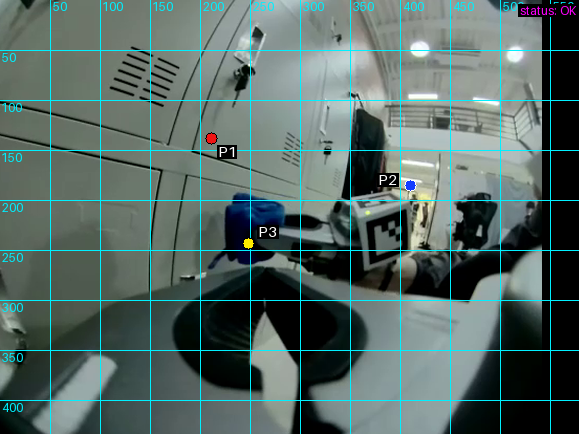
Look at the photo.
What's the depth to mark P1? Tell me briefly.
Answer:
Looks like 19.4 cm.
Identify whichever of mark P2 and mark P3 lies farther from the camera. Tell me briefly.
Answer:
Mark P2 is deeper.
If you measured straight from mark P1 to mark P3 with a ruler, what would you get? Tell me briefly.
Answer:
About 15.2 cm.
